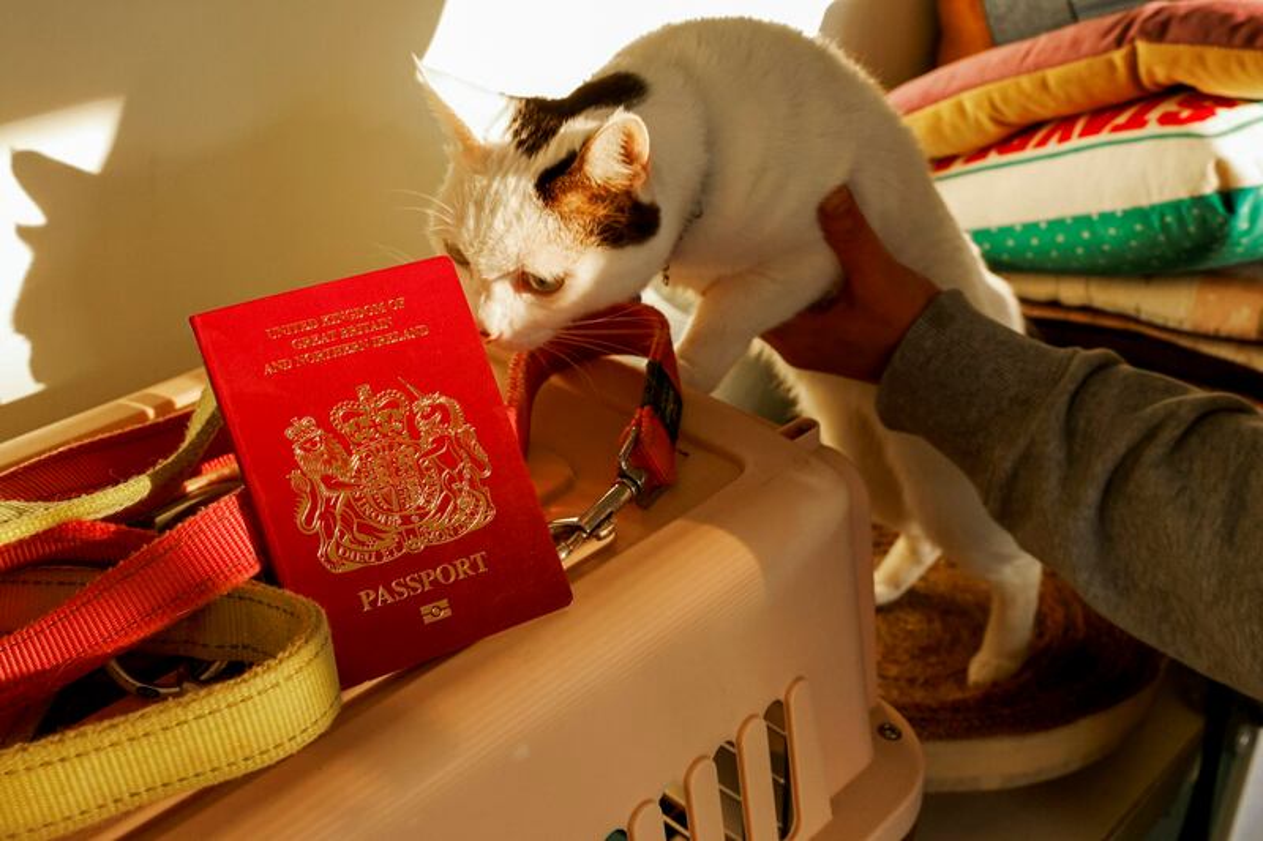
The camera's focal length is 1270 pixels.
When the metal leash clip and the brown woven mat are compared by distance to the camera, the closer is the metal leash clip.
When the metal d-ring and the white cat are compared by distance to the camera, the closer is the metal d-ring.
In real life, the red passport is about 124 millimetres long.
